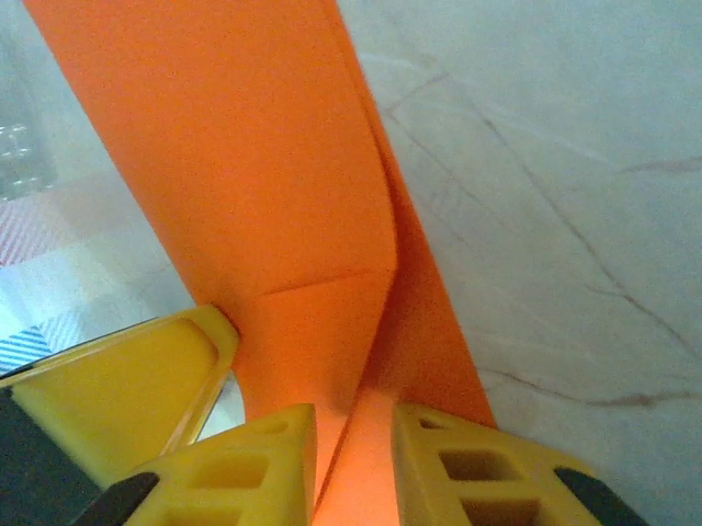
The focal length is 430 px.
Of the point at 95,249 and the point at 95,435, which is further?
the point at 95,249

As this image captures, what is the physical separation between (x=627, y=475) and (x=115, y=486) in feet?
0.242

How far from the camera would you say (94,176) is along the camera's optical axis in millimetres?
163

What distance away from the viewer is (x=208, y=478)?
69 mm

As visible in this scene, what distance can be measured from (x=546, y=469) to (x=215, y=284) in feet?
0.318

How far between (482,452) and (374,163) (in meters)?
0.050

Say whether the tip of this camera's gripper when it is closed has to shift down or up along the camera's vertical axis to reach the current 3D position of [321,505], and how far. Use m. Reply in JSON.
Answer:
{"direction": "down", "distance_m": 0.043}

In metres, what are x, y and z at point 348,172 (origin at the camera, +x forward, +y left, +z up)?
(0.074, 0.000, 0.016)

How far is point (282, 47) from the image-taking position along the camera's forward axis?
0.073 metres

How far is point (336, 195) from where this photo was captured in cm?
7.9

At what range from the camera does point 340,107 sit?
70 mm

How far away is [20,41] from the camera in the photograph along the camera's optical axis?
156 millimetres

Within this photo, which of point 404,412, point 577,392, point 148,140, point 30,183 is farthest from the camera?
point 30,183

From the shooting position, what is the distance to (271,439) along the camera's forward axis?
73mm

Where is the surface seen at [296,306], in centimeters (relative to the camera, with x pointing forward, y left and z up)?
(10.1, 1.1, -1.0)

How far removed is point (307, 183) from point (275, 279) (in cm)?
3.0

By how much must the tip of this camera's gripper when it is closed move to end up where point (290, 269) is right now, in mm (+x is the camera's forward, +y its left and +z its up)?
(4, 14, 34)

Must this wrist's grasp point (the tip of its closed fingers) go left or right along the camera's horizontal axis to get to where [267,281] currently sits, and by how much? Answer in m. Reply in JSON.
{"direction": "left", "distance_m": 0.021}

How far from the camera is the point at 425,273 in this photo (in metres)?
0.072

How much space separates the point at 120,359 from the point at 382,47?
0.084 m

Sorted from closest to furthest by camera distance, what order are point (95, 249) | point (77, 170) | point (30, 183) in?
1. point (77, 170)
2. point (95, 249)
3. point (30, 183)

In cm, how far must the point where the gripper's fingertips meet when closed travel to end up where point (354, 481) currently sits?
3.2

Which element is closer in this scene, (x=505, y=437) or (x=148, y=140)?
(x=505, y=437)

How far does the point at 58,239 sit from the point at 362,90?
0.254 m

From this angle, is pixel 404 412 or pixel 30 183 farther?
pixel 30 183

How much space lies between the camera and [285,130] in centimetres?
8.1

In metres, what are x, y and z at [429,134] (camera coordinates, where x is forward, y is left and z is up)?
(0.061, -0.012, 0.018)
